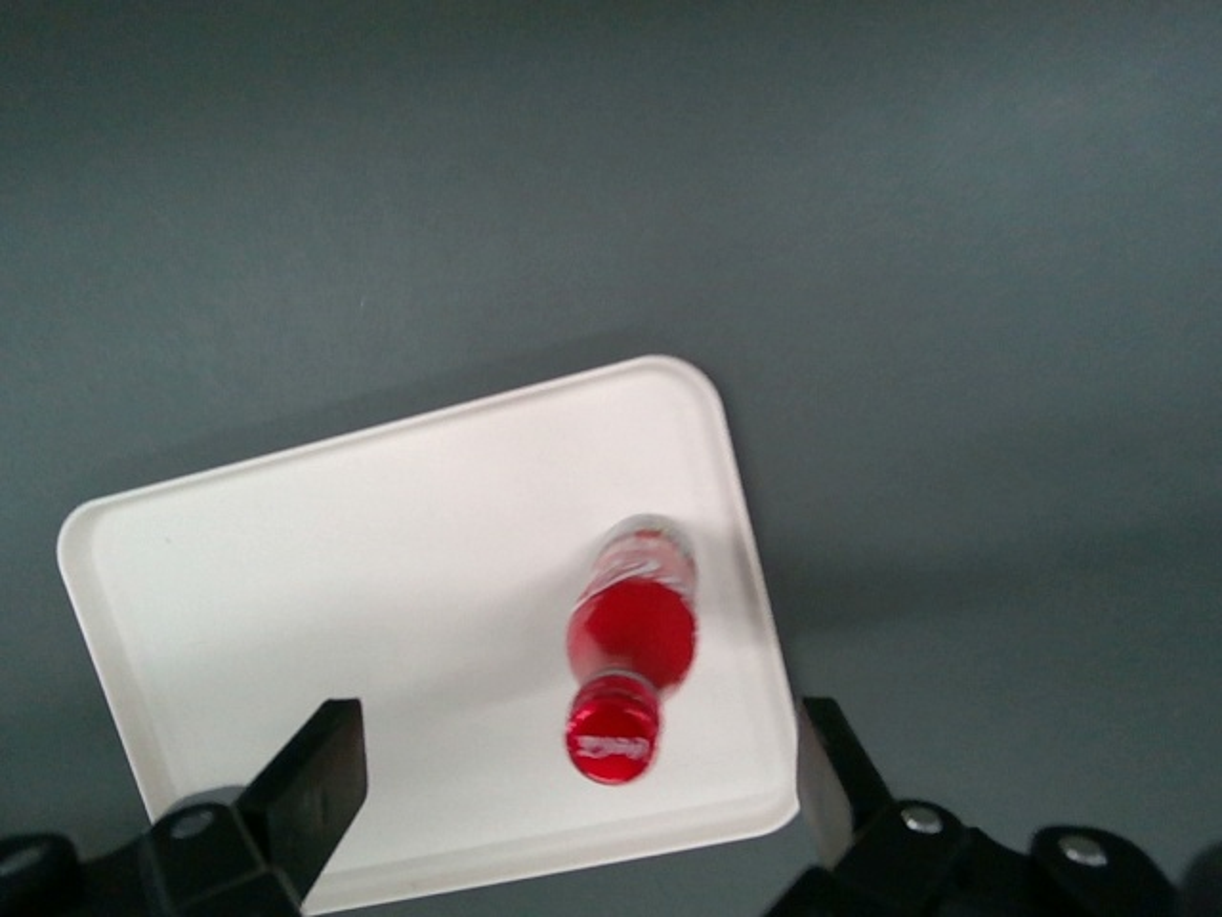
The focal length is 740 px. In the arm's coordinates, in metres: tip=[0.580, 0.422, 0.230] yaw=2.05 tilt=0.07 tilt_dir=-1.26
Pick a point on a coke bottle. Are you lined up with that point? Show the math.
Coke bottle: pixel (625, 660)
Going straight down, the gripper lands at: (634, 509)
Gap right in the image: about 0.004 m
Gap up in the image: about -0.027 m
Image right, in the arm's axes = (cos(yaw), sin(yaw)) = (cos(2.05), sin(2.05)) = (-0.461, 0.887)
Image up, in the arm's axes = (-sin(yaw), cos(yaw)) = (-0.887, -0.461)
Move = gap right * image right + gap up * image up = 0.004 * (-0.461, 0.887) + (-0.027) * (-0.887, -0.461) = (0.022, 0.016) m
New position = tip + move = (0.580, 0.422) + (0.022, 0.016) = (0.602, 0.438) m
Length of the move = sqrt(0.022^2 + 0.016^2) = 0.027 m
Lined up (within 0.02 m)? 0.027 >= 0.02, so no
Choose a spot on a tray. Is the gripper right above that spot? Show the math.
Tray: pixel (380, 572)
Going straight down, the gripper lands at: (634, 509)
Gap right in the image: about -0.138 m
Gap up in the image: about -0.034 m
Image right, in the arm's axes = (cos(yaw), sin(yaw)) = (cos(2.05), sin(2.05)) = (-0.461, 0.887)
Image up, in the arm's axes = (-sin(yaw), cos(yaw)) = (-0.887, -0.461)
Move = gap right * image right + gap up * image up = -0.138 * (-0.461, 0.887) + (-0.034) * (-0.887, -0.461) = (0.094, -0.107) m
New position = tip + move = (0.580, 0.422) + (0.094, -0.107) = (0.674, 0.315) m
Length of the move = sqrt(0.094^2 + (-0.107)^2) = 0.142 m
Lined up (within 0.02 m)? 0.142 >= 0.02, so no
